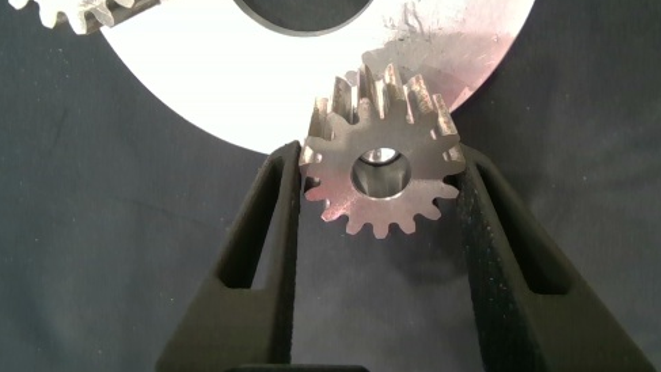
The depth of point (41,175) is 7 inches.
The camera sees point (122,106) at a depth of 6 inches.
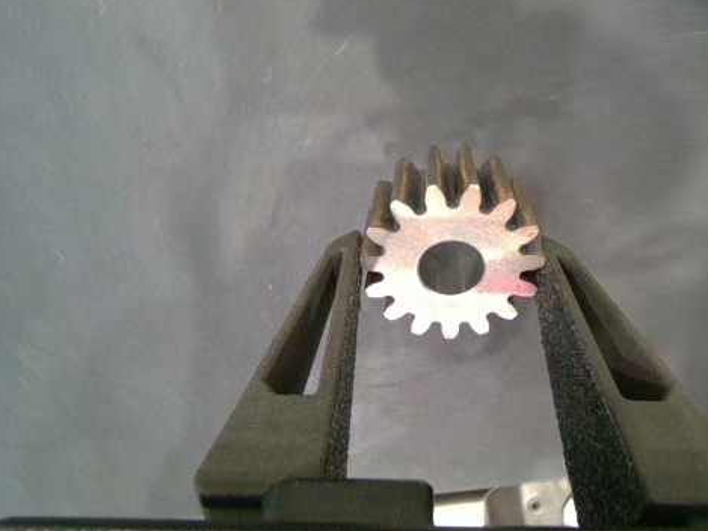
The depth of point (696,322) is 8 inches.
The camera sees point (477,303) at a depth of 4 inches.
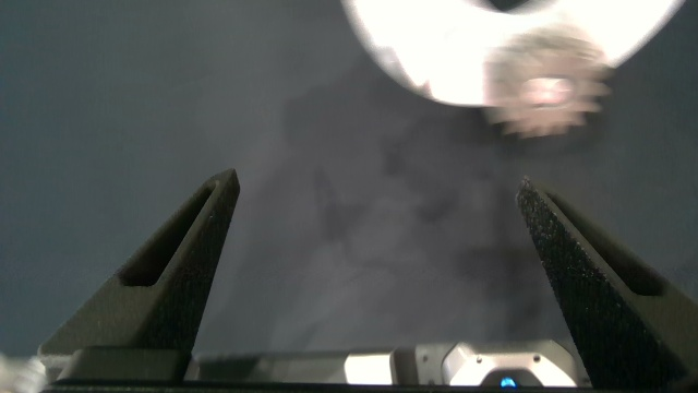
The depth of point (213,116) is 8 inches.
The camera sees point (426,222) at a depth of 9 inches.
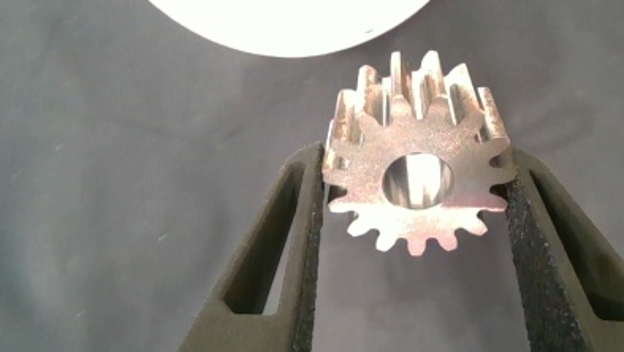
The depth of point (382,113) is 4 inches.
The camera sees point (422,324) at a depth of 11 inches.
